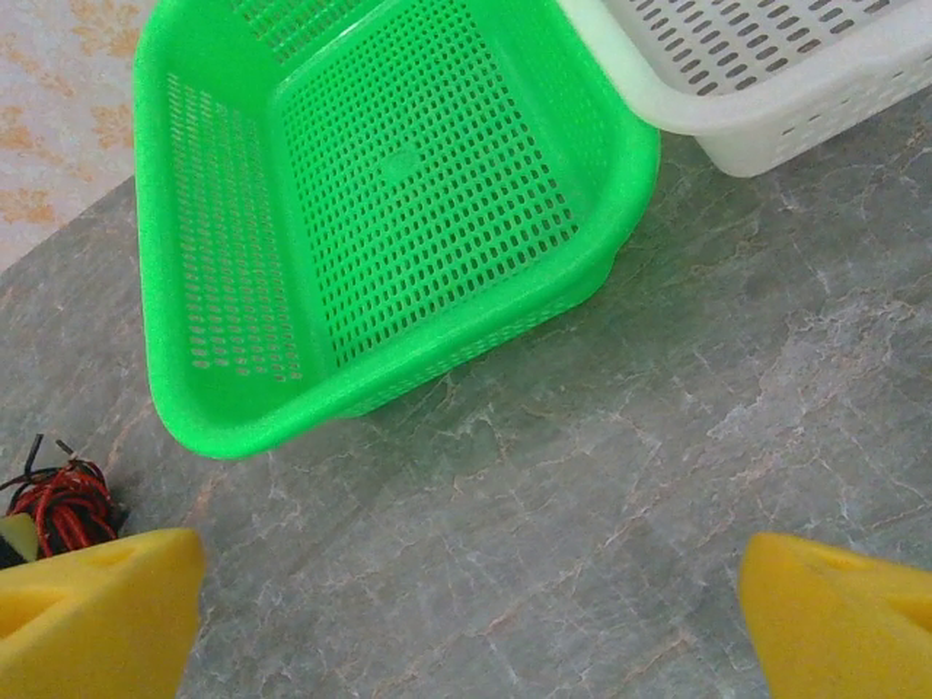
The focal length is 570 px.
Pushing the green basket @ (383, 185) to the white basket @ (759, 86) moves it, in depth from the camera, closer
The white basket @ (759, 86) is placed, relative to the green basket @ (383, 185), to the right in this shot.
